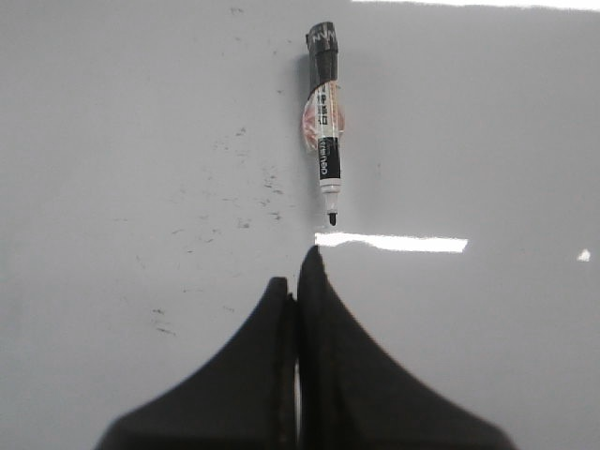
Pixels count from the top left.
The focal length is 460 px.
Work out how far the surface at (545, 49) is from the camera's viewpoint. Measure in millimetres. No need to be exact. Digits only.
343

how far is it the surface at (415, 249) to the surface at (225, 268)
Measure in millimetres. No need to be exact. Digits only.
134

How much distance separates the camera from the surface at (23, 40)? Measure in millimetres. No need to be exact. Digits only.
336

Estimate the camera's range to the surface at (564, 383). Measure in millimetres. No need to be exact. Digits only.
314

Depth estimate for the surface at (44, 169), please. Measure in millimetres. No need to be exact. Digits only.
324

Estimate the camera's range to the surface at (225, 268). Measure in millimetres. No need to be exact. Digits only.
318

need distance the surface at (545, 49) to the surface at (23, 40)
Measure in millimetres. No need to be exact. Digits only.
381

